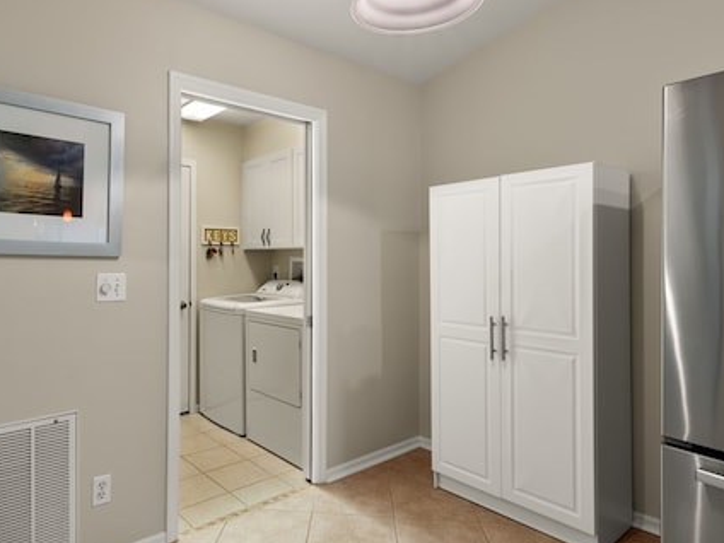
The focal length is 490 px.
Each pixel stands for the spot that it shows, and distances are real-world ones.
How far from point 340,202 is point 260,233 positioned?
141 cm

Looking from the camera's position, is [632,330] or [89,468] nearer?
[89,468]

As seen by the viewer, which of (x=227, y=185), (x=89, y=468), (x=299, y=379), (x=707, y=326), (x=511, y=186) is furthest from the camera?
(x=227, y=185)

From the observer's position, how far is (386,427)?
10.8 ft

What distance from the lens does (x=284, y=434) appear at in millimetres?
3156

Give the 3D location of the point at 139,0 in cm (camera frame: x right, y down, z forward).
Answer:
(-98, -119, 204)

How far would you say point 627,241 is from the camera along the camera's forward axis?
8.52 ft

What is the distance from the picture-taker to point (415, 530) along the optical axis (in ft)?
8.04

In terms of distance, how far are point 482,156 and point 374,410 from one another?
176 cm

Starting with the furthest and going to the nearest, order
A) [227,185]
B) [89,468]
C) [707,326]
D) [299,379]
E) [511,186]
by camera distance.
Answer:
1. [227,185]
2. [299,379]
3. [511,186]
4. [89,468]
5. [707,326]

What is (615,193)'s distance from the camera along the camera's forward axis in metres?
2.48

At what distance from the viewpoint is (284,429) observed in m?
3.16

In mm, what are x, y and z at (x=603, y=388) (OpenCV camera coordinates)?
(1071, 526, 2369)

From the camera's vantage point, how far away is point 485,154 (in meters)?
3.18

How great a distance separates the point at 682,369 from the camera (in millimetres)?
1540

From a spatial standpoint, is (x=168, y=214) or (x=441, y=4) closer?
(x=441, y=4)

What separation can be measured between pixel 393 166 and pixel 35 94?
216cm

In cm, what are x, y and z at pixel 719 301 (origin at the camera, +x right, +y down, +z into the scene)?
(96, 8, 146)

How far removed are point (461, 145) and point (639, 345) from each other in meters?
1.55

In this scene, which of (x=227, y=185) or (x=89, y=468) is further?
(x=227, y=185)

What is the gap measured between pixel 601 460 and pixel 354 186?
1899 mm

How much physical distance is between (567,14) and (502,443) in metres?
2.32

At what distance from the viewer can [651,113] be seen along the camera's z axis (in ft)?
8.37
